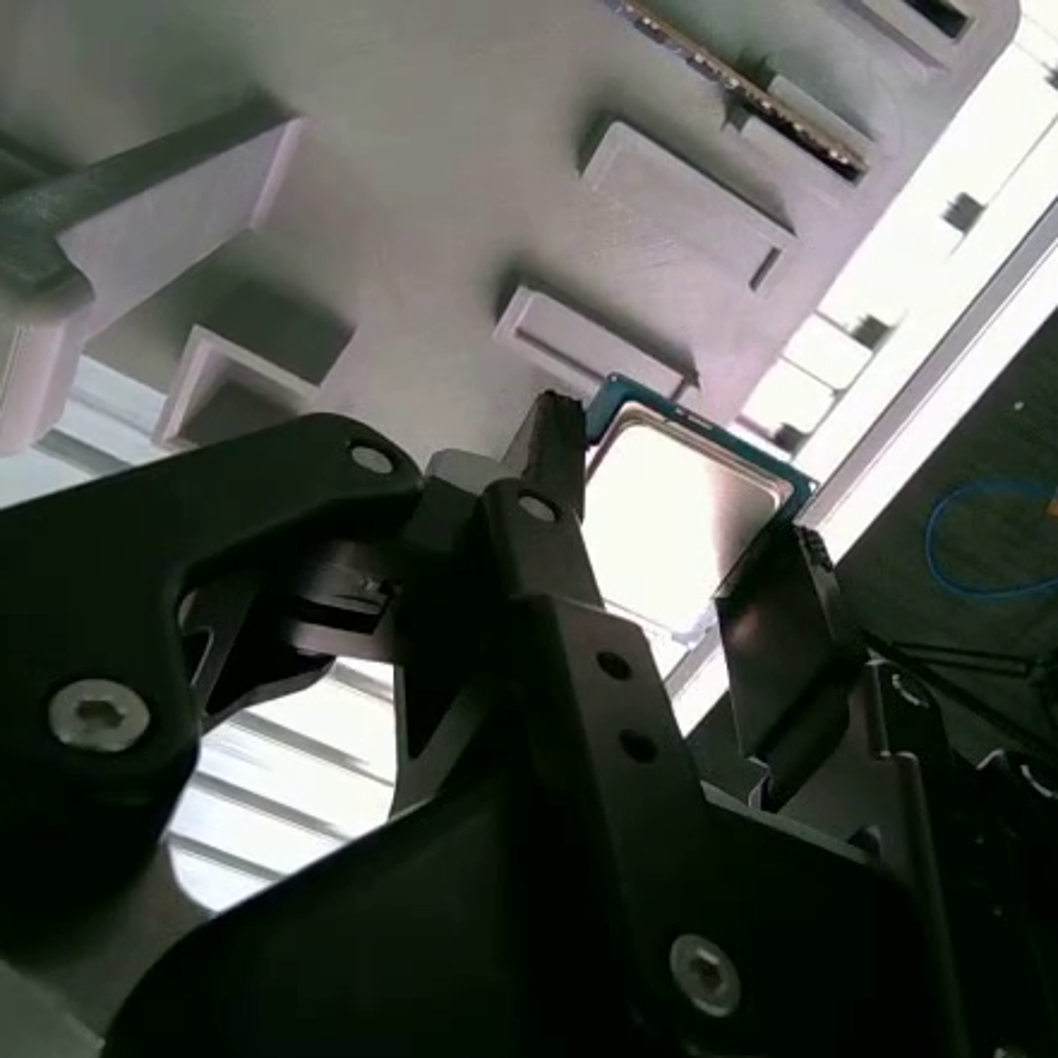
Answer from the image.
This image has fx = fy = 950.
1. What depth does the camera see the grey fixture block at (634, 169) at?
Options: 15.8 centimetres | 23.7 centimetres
23.7 centimetres
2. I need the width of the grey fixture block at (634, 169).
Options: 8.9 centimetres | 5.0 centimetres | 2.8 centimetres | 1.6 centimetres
1.6 centimetres
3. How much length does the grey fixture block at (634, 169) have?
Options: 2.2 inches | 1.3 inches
2.2 inches
